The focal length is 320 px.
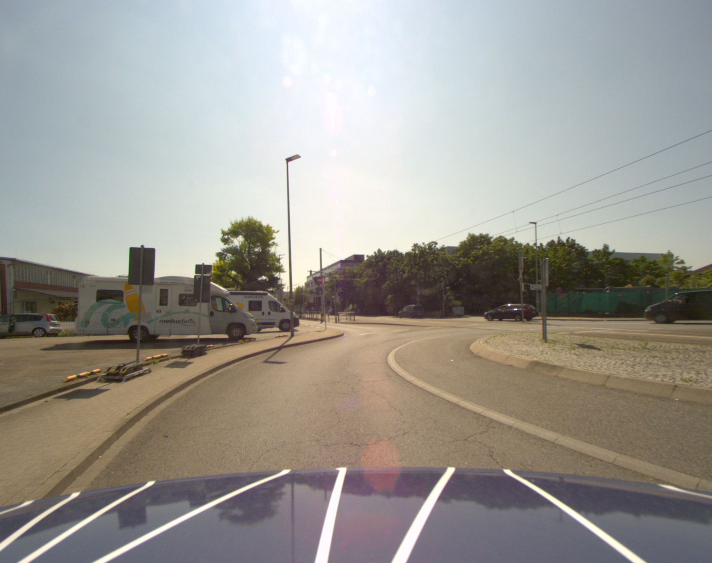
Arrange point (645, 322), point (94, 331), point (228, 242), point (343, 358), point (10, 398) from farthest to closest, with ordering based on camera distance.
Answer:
point (228, 242) > point (645, 322) > point (94, 331) > point (343, 358) > point (10, 398)

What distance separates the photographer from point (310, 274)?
1530 inches

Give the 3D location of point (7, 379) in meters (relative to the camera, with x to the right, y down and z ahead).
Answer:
(-7.48, 2.08, 6.40)

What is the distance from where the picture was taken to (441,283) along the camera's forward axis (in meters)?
53.3

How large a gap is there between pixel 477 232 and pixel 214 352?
143ft

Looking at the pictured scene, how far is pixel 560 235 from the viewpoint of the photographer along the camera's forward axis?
5462 centimetres

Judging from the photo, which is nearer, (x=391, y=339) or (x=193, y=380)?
(x=193, y=380)

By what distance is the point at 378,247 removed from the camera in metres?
68.1

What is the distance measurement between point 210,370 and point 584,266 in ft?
193

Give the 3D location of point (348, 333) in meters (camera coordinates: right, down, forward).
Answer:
(-0.50, 3.21, 19.33)

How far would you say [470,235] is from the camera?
158 feet

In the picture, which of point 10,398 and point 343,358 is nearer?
point 10,398

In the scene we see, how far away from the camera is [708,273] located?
38.3m

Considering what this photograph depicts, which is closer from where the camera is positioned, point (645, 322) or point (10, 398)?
point (10, 398)

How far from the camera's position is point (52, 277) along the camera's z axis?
3987cm

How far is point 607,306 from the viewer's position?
27554 millimetres

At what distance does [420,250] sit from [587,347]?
3794cm

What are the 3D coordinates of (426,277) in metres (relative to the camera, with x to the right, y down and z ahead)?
(10.93, -0.56, 50.81)

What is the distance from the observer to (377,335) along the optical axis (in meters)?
17.5

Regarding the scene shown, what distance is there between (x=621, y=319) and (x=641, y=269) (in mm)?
45335

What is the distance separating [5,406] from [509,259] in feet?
166

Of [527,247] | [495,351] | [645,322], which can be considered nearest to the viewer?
[495,351]

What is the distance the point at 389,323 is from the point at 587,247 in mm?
41180
